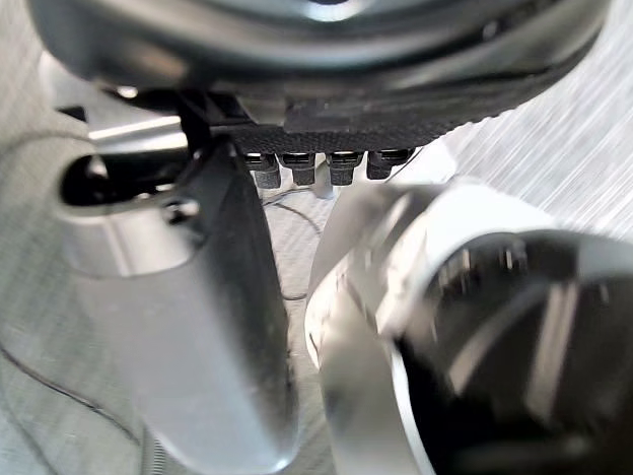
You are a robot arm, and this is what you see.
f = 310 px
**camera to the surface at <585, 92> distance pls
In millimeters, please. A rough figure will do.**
531 millimeters.

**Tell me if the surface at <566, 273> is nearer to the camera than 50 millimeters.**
No.

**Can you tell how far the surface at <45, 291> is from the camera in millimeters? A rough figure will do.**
679 millimeters.

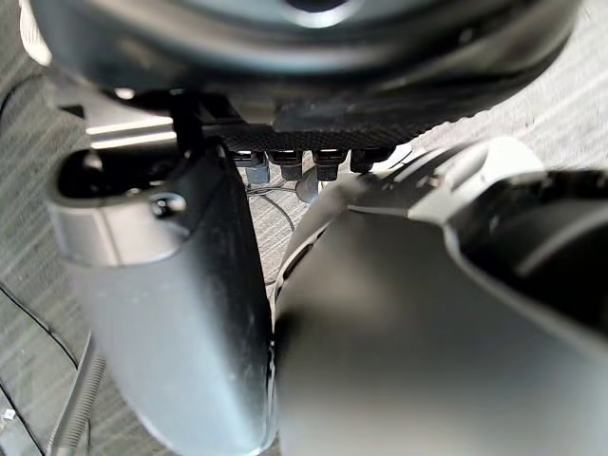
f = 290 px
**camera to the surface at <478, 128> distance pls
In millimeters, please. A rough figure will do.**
543 millimeters.

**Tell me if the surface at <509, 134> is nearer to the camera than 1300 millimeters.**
Yes.

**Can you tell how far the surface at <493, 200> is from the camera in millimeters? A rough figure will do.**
76 millimeters.

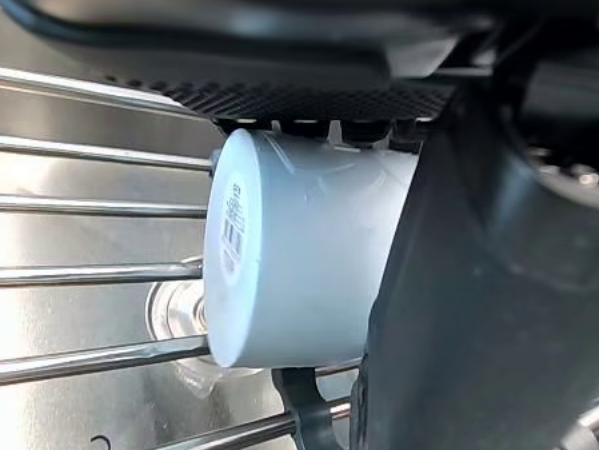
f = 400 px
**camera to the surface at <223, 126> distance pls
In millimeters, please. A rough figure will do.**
107 millimeters.

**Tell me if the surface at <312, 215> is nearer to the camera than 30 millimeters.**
No.

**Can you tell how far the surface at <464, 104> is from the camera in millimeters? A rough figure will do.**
46 millimeters.

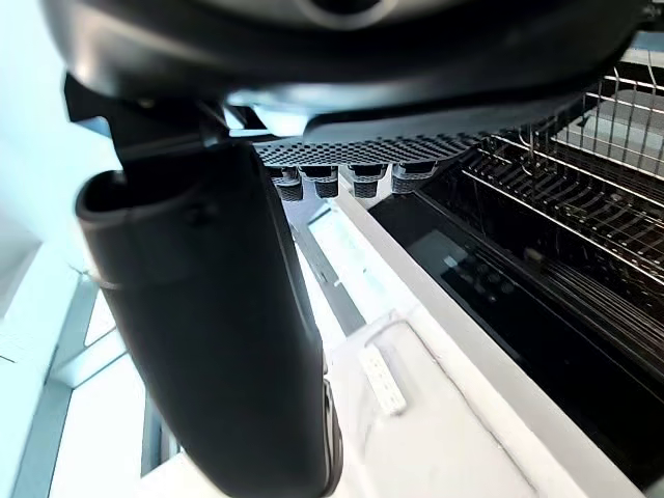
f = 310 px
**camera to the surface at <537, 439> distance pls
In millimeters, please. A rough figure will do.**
284 millimeters.

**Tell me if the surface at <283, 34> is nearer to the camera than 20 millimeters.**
No.

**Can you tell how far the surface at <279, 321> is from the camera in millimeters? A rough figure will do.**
63 millimeters.

